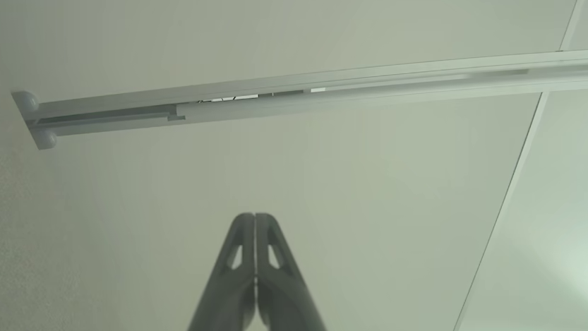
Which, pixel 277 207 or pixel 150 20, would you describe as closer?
pixel 150 20

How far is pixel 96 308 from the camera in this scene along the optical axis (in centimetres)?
46.2

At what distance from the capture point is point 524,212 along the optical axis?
833 mm

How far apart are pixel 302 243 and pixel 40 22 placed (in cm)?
66.2

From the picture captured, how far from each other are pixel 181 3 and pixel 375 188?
1.680 feet

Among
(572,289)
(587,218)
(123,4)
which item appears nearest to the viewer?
(123,4)

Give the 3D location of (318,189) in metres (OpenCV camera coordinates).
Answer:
(0.048, 0.052, 0.746)

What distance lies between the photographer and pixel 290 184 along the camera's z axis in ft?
2.40

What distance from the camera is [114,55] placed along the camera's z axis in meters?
0.55

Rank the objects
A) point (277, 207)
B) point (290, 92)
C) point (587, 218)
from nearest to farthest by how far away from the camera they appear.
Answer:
point (290, 92), point (277, 207), point (587, 218)

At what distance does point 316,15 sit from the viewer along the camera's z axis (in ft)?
1.86

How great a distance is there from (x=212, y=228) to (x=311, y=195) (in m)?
0.24

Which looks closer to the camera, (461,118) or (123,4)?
(123,4)

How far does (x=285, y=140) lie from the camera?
2.230ft

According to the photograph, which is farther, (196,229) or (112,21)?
(196,229)

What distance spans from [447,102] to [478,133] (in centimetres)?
9.8

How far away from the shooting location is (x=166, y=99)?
1.947ft

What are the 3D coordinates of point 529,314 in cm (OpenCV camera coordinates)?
(68.5, 43.7, 105.7)

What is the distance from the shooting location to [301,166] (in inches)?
28.10

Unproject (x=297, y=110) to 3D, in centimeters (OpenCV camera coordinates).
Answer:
(0.4, -9.8, 62.9)

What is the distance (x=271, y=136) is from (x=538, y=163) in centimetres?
55.9

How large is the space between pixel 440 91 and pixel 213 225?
53.0cm

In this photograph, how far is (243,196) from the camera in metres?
0.74
